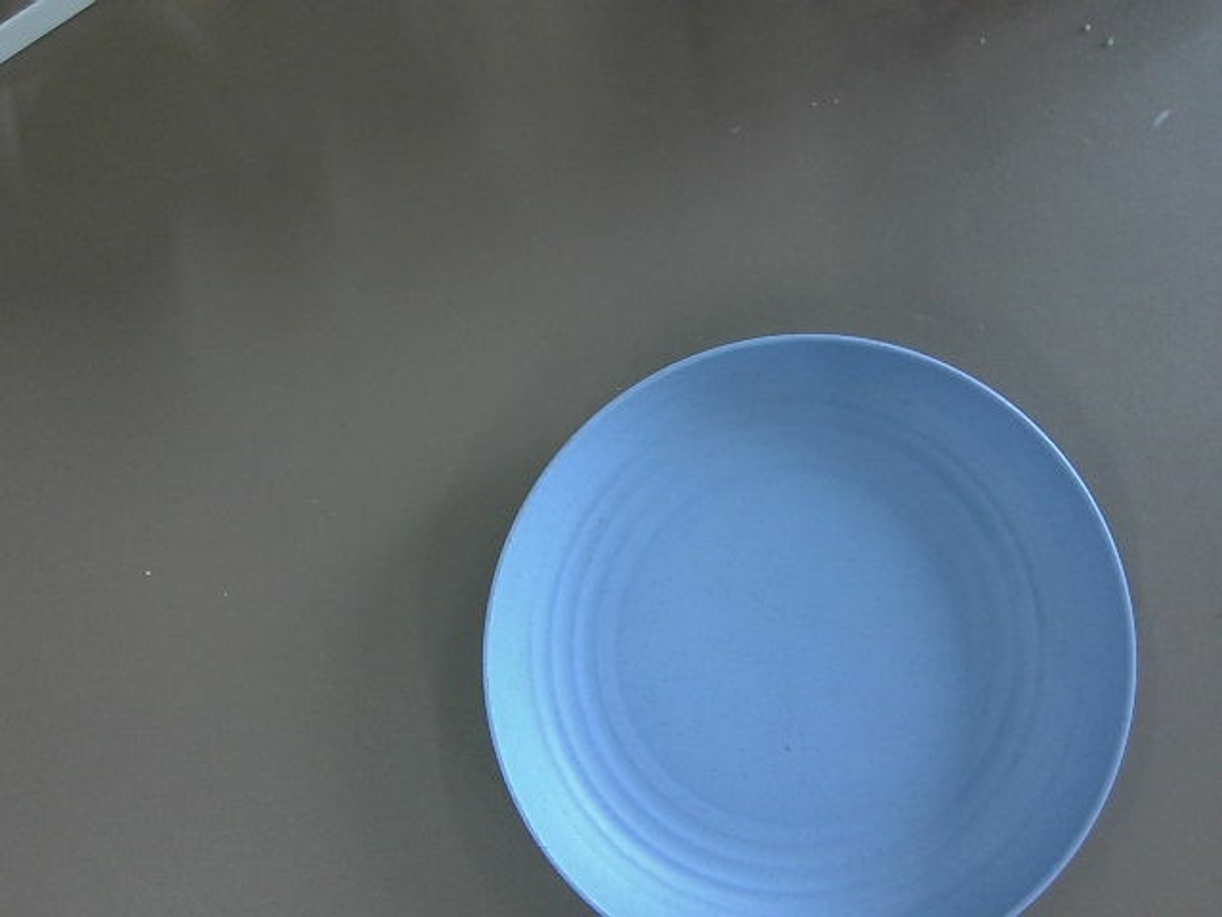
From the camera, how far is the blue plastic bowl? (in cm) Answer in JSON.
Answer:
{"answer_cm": 32.9}
